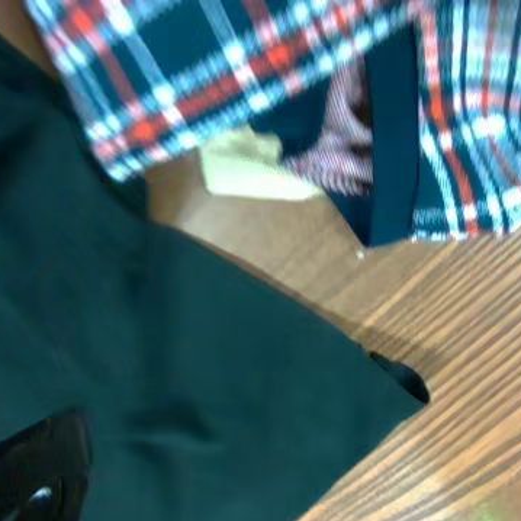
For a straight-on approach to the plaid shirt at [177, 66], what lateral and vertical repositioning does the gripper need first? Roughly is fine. I'd say 4 centimeters to the left and 7 centimeters up.
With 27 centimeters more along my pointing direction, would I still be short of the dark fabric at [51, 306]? no
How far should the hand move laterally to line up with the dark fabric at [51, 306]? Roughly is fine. Estimate: 12 centimeters to the left.
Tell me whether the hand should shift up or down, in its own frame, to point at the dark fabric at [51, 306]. In the gripper's frame, pointing straight at the dark fabric at [51, 306] requires the gripper to move down.
